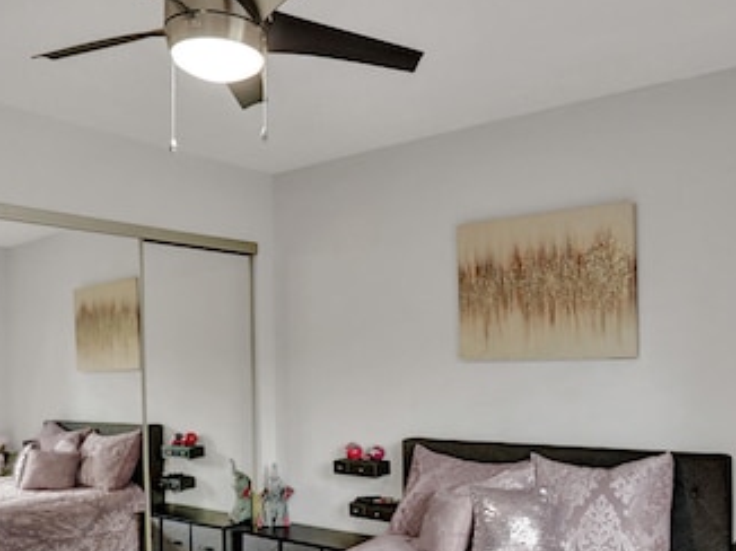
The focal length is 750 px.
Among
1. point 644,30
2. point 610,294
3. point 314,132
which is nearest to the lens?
point 644,30

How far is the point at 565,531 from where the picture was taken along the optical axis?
108 inches

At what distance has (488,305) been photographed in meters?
3.54

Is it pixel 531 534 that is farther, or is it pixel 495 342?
pixel 495 342

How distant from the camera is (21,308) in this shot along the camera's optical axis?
3505mm

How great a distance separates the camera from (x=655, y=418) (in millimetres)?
2971

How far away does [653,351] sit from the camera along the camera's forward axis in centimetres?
301

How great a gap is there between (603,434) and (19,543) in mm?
2619

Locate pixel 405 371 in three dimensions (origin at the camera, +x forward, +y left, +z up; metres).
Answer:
(3.88, -0.20, -0.51)

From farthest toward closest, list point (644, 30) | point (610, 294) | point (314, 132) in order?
point (314, 132) > point (610, 294) > point (644, 30)

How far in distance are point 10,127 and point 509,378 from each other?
2473 millimetres

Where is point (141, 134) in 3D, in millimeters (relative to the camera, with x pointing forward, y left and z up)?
(3908, 1088, 672)

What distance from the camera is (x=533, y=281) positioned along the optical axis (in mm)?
3384

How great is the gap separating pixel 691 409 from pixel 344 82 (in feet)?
6.46

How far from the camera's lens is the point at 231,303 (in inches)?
175

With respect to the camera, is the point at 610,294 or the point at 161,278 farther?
the point at 161,278

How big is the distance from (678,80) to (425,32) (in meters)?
1.13

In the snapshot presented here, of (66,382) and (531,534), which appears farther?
(66,382)

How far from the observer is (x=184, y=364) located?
413cm

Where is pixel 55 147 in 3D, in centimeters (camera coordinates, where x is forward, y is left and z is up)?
(368, 140, 56)

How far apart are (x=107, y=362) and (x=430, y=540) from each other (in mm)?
1856

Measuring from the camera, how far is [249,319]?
453 centimetres

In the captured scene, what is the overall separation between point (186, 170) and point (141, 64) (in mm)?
1233
